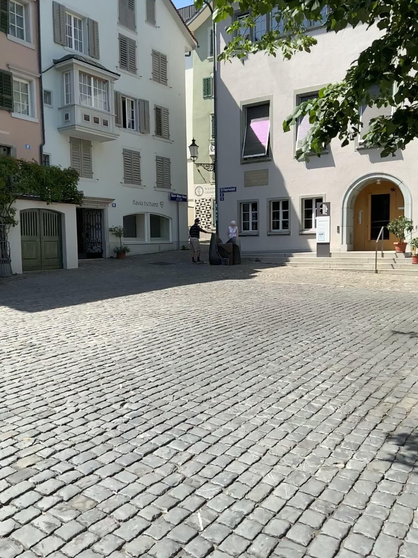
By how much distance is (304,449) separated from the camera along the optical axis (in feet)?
10.4

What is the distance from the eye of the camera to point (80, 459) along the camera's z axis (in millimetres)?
3119

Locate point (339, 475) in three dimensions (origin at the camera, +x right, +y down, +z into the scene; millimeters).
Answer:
(791, 1204, 2830)

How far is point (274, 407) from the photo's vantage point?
3.94 m

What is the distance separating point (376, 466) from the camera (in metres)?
2.92

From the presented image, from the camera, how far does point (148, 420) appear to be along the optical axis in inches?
148

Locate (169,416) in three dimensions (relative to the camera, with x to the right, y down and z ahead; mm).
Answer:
(-330, 1144, 3828)

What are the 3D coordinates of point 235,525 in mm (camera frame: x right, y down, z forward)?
(130, 1275, 2391)

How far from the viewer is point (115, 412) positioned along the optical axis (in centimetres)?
395

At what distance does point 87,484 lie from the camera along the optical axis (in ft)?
9.24

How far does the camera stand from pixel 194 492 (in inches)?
106

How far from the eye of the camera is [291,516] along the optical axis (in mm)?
2459

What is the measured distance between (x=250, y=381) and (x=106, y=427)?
1.57m

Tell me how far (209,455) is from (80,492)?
86 cm
